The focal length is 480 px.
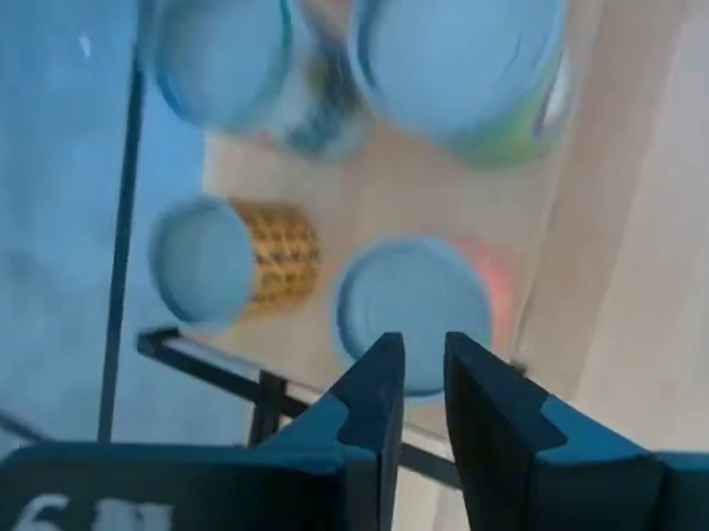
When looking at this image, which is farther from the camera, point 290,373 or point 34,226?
point 34,226

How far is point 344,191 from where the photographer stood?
24.6cm

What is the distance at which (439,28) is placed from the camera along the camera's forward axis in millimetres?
140

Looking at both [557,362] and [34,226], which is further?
[34,226]

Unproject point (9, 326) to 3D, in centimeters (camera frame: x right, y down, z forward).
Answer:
(-154.0, 27.5, 219.3)

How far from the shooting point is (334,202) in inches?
9.79

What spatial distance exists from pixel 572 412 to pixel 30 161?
2.401 metres

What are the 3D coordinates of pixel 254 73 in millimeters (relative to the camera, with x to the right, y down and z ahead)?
(-35, -68, 172)

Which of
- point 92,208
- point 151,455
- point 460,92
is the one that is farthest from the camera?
point 92,208

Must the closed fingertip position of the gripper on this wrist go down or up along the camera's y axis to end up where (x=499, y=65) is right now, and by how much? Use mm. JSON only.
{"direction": "up", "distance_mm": 77}

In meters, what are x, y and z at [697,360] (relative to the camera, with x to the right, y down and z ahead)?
(0.231, 0.064, 0.307)

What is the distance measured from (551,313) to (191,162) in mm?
1424

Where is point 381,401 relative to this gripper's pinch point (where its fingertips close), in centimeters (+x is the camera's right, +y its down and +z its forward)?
(-1.1, 0.0, -3.9)

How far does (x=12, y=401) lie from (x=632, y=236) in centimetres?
271.8

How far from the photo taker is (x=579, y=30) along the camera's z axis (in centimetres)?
32.4

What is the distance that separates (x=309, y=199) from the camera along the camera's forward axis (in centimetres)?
25.5

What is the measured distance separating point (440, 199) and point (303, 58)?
0.289 feet

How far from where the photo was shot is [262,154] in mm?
266

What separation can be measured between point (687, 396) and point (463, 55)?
0.989 feet

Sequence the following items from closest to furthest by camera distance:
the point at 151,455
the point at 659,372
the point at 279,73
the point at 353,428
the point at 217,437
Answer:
the point at 151,455 < the point at 353,428 < the point at 279,73 < the point at 659,372 < the point at 217,437

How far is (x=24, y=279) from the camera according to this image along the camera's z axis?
2091 millimetres

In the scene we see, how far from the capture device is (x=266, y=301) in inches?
8.98

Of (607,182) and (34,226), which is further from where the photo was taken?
(34,226)

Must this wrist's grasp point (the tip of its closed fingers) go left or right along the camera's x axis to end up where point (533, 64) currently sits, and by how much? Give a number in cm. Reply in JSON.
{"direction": "right", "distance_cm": 3.5}

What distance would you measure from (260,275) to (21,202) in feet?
7.509

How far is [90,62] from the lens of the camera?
5.915 ft

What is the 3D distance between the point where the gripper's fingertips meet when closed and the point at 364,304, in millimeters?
78
